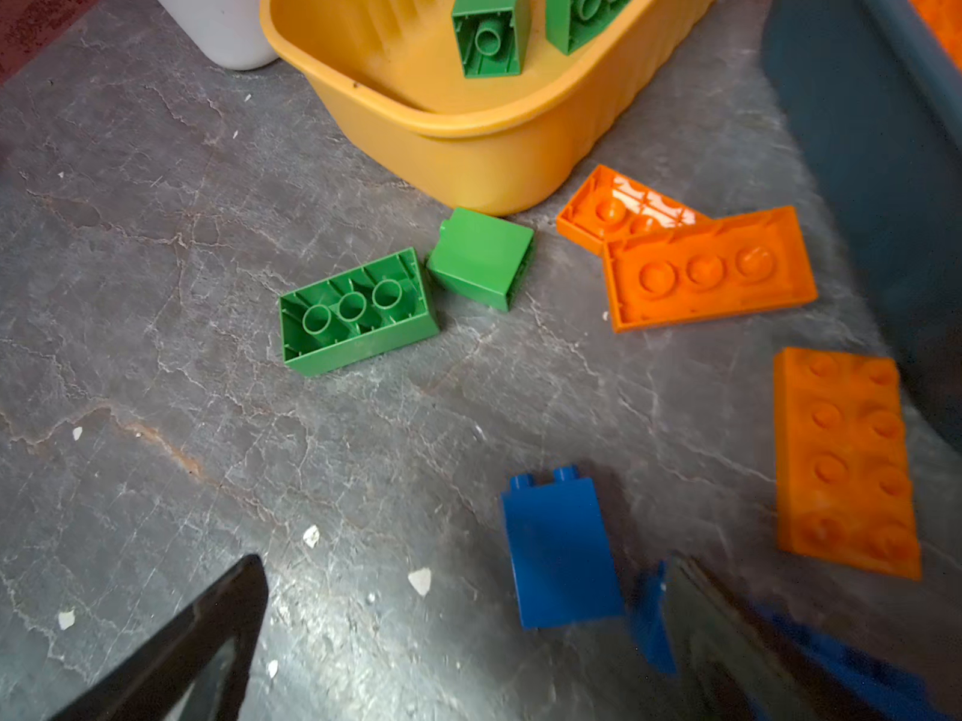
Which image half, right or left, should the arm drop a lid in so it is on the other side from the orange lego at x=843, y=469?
left
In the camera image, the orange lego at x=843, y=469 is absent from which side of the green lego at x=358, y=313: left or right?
left
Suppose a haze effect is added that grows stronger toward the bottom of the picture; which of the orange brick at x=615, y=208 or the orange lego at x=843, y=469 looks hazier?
the orange lego
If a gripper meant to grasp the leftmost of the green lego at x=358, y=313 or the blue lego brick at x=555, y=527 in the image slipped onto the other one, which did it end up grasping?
the blue lego brick
